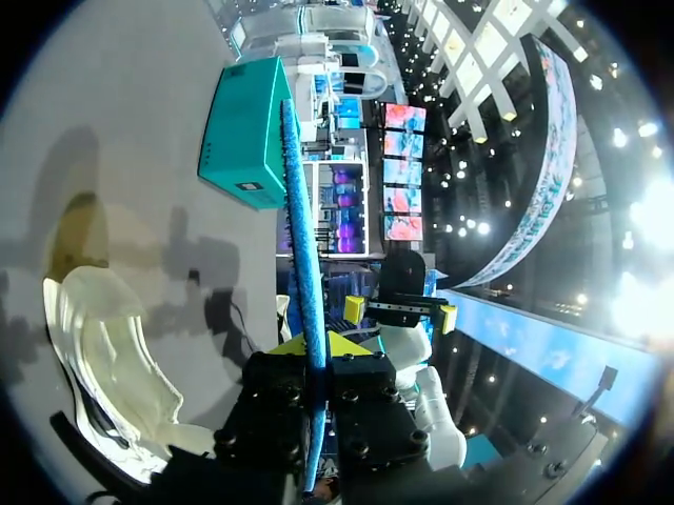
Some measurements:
How far from the spot at (205, 296) is the spot at (469, 246), in feet? Answer in a sentence.
Answer:
The spot at (469, 246) and the spot at (205, 296) sit about 20.1 feet from each other.
Checking: how far is the spot at (376, 169) from the spot at (197, 248), in feet? Answer in a sentence.
Answer:
The actual distance between the spot at (376, 169) and the spot at (197, 248) is close to 22.1 feet.
How far away does the spot at (300, 95) sit from the point where this was shot, in feet? Answer in a sentence.
Answer:
The spot at (300, 95) sits 14.1 feet from the camera.
What's the camera's distance to the spot at (197, 248), in feet? Answer in a sentence.
Answer:
By my estimate, the spot at (197, 248) is 1.2 feet from the camera.
Distance from the spot at (300, 95) to the spot at (340, 233), in feet? Answer in a sentence.
Answer:
The spot at (300, 95) lies at a distance from the spot at (340, 233) of about 13.2 feet.
How far away from the viewer does the spot at (340, 233) sit, in feet? Answer in a sentence.
Answer:
The z-distance from the camera to the spot at (340, 233) is 21.7 feet.
